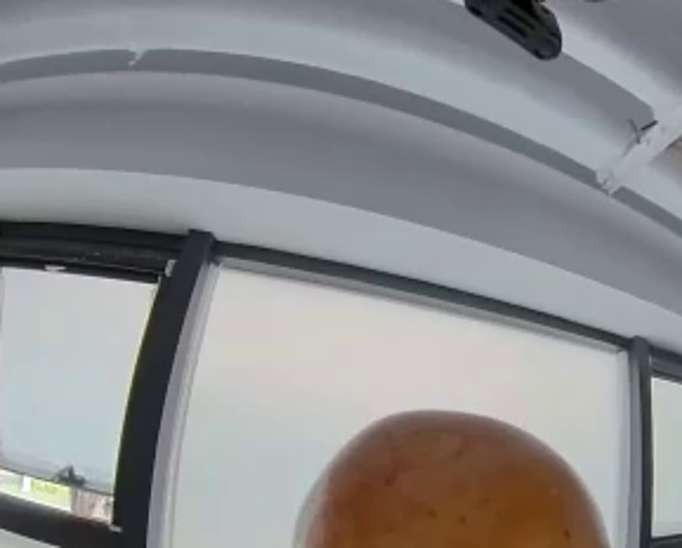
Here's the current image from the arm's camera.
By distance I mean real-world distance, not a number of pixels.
Find the distance between the spot at pixel (456, 131) and the spot at pixel (152, 336). 37.8 inches.
Does the spot at pixel (173, 473) or the spot at pixel (411, 296) sit farther from the camera? The spot at pixel (411, 296).
Judge whether the spot at pixel (456, 131) lies more than 20 inches away from the camera. Return a boolean. True
Looking at this photo, what's the depth of the spot at pixel (152, 336)? 38.0 inches.
Compute the depth of the spot at pixel (291, 419) in camera coordinates. 38.3 inches.
whats closer to the camera the spot at pixel (369, 93) or the spot at pixel (633, 364) The spot at pixel (369, 93).
How far apart are the spot at pixel (173, 473) and the spot at pixel (291, 419) in real space, point to point? 14.1 inches.
Say how far the spot at pixel (633, 364) is from the spot at pixel (411, 296). 36.9 inches.
